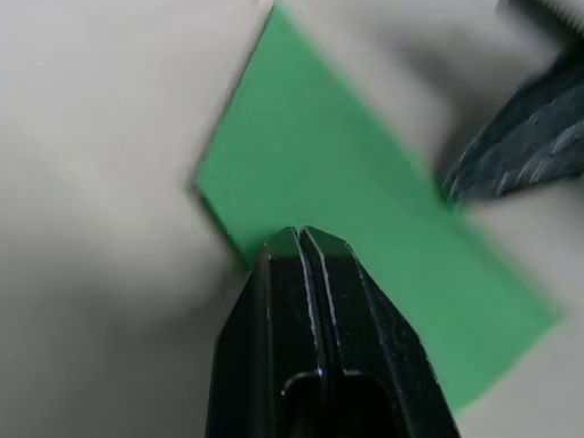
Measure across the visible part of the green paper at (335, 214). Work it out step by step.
True size ≈ 9.6 cm
Endpoints: (232, 99), (489, 386)
Size in the image = sqrt((489 - 232)^2 + (386 - 99)^2) = 385 px
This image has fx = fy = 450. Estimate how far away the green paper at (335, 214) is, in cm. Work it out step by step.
Distance from the camera = focal length * true size / size in the image = 450 * 9.6 / 385 = 11.2 cm
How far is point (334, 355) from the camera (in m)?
0.061
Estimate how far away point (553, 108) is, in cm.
12.9
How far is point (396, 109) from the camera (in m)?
0.140
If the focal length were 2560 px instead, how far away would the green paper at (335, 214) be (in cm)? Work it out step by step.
Distance from the camera = focal length * true size / size in the image = 2560 * 9.6 / 385 = 63.8 cm
